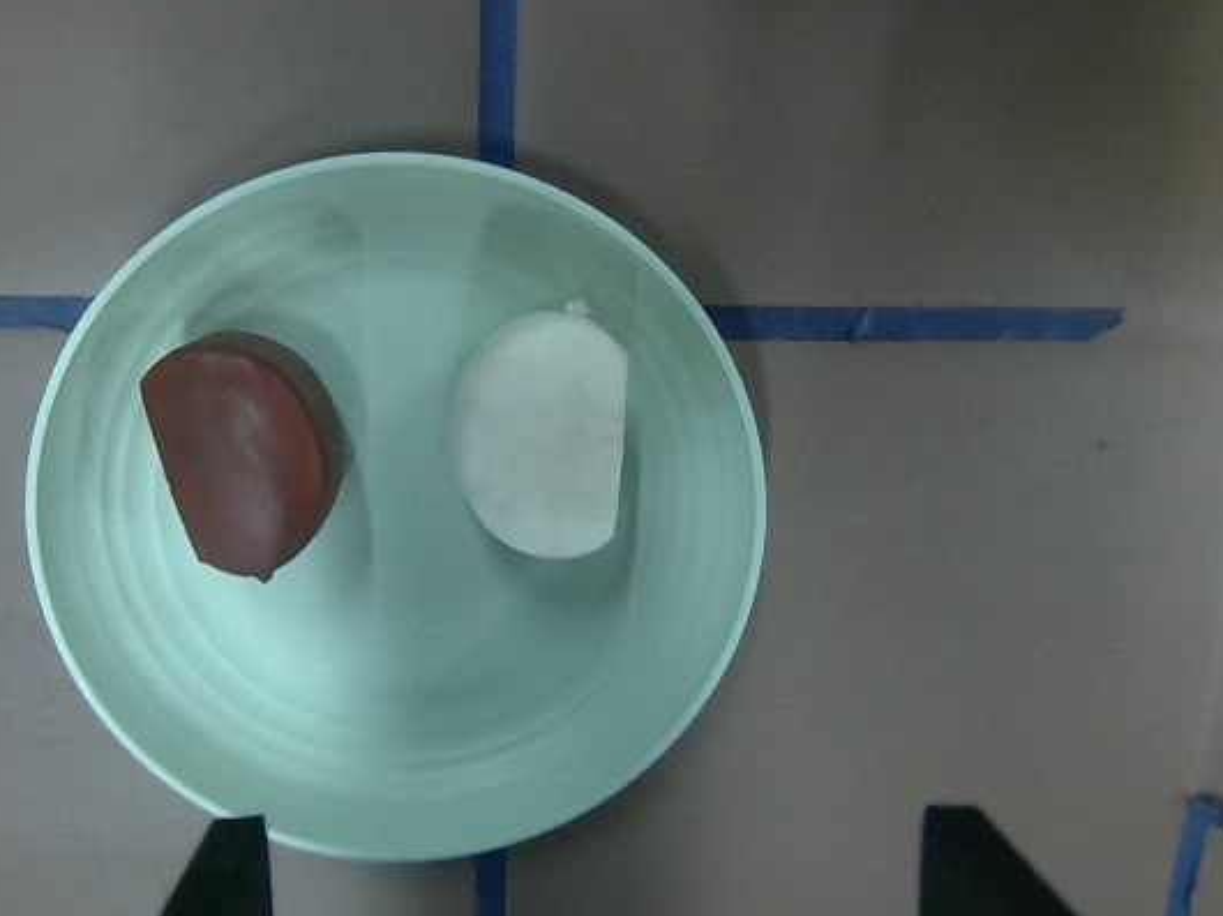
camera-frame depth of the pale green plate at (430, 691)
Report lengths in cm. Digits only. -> 32.7
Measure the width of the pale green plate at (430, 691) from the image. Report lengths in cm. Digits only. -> 19.7
